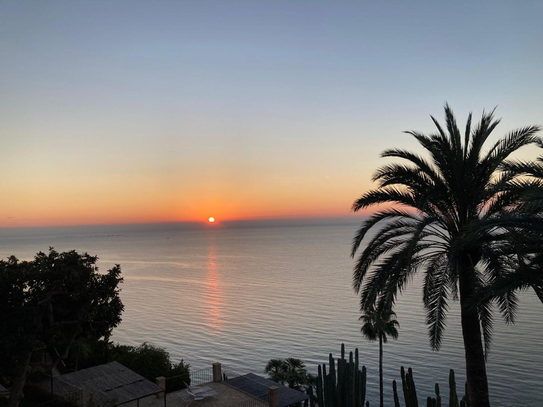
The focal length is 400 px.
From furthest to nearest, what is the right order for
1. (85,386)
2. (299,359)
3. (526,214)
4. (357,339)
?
(357,339) > (299,359) > (85,386) > (526,214)

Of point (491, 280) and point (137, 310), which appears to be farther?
point (137, 310)

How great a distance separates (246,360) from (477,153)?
35.2 meters

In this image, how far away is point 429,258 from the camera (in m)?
14.3

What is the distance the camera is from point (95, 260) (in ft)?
70.0

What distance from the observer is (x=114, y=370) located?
20219 mm

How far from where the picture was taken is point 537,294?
34.4 ft

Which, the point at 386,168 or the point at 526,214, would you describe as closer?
the point at 526,214

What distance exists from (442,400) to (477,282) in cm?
2517

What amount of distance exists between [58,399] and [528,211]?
825 inches

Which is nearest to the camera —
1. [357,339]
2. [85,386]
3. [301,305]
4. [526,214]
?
[526,214]

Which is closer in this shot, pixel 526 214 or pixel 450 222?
pixel 526 214

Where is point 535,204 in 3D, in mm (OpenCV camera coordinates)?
(6021, 34, 9141)

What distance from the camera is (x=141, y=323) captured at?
5841 cm

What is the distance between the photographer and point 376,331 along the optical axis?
15125 millimetres

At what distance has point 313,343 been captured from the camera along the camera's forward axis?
45938 mm

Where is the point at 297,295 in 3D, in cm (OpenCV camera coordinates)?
(476, 1675, 7275)

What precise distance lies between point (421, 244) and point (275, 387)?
10.6m

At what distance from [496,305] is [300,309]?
95.0ft

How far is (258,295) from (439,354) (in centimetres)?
4024

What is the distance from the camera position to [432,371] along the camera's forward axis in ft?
121

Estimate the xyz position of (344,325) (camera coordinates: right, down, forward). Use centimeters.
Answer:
(972, 1623, 5338)

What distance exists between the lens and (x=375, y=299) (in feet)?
44.9
